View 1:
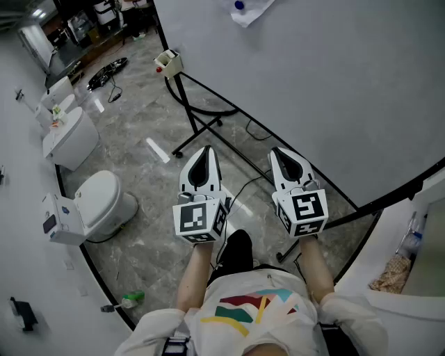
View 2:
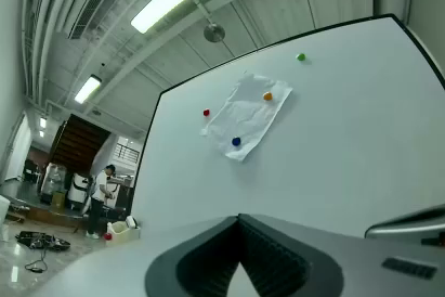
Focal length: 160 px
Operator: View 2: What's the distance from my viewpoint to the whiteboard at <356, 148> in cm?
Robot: About 33.2 cm.
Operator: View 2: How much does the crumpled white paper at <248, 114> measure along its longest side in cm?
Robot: About 30.5 cm.
